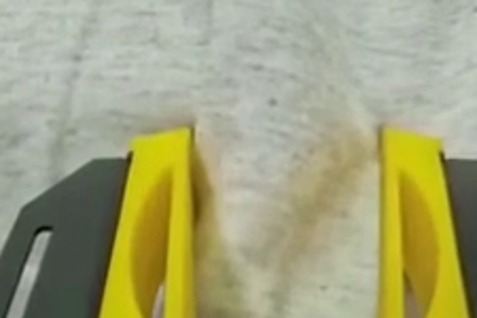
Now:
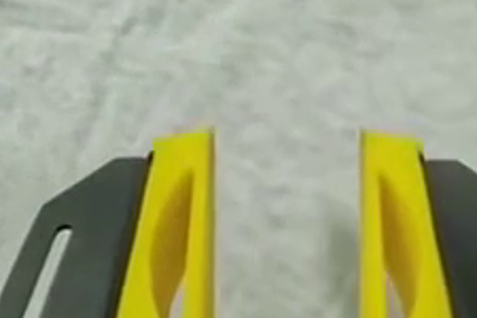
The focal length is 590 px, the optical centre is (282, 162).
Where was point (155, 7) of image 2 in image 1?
out of view
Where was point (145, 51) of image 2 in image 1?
out of view
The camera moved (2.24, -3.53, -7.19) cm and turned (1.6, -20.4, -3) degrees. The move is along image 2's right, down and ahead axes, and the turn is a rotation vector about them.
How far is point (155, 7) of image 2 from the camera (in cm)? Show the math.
Same point in image 1: out of view, so can't triangulate
Depth by eye ≈ 33.9 cm
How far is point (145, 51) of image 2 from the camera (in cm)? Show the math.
Same point in image 1: out of view, so can't triangulate
Depth by eye ≈ 33.2 cm
